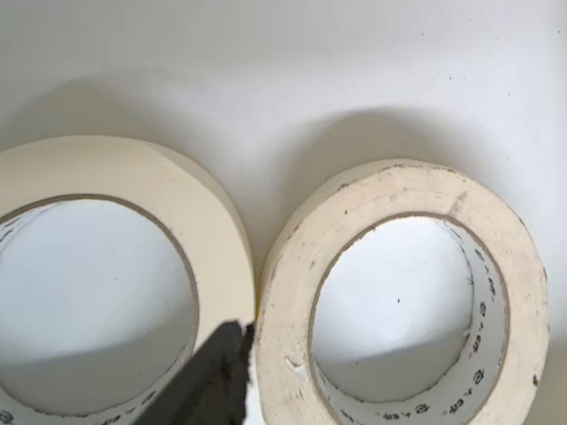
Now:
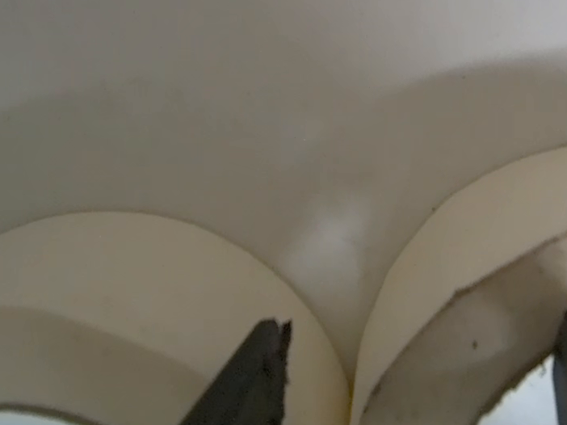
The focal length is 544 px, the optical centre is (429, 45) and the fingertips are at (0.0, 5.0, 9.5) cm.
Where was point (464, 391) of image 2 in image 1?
[337, 235]
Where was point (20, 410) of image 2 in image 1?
[99, 198]
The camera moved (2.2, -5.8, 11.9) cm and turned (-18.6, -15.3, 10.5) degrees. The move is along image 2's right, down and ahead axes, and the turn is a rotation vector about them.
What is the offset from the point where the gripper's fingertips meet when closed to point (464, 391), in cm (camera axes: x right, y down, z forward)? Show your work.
Same point in image 1: (337, 235)
Lens distortion: small
With the camera's turn undone = (337, 235) rotated by (18.6, 15.3, -10.5) degrees = (503, 50)
Parallax in y = 50 − 391 = -341 px
Pixels from centre = 50 − 45 = 5 px
Depth = (focal length × move down − pixels from centre × move ahead) ÷ parallax = (544 × (-5.8) − 5 × 11.9) ÷ (-341) = (-3155.2 − 59.5) ÷ (-341) = -3214.7 ÷ (-341) = 9.4 cm
Right of the camera ≈ 0.6 cm
Down from the camera ≈ 5.6 cm
Offset = (right, down, depth) − fingertips = (0.6, 5.6, 9.4) − (0.0, 5.0, 9.5) = (0.6, 0.6, -0.1) cm
Between the fingers? yes
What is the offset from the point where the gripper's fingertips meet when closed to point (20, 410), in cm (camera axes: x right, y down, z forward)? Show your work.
Same point in image 1: (99, 198)
Lens distortion: small
With the camera's turn undone = (99, 198) rotated by (18.6, 15.3, -10.5) degrees = (296, 48)
Parallax in y = 48 − 410 = -362 px
Pixels from centre = 48 − 45 = 3 px
Depth = (focal length × move down − pixels from centre × move ahead) ÷ parallax = (544 × (-5.8) − 3 × 11.9) ÷ (-362) = (-3155.2 − 35.7) ÷ (-362) = -3190.9 ÷ (-362) = 8.8 cm
Right of the camera ≈ -6.7 cm
Down from the camera ≈ 5.6 cm
Offset = (right, down, depth) − fingertips = (-6.7, 5.6, 8.8) − (0.0, 5.0, 9.5) = (-6.7, 0.6, -0.7) cm
Between the fingers? no
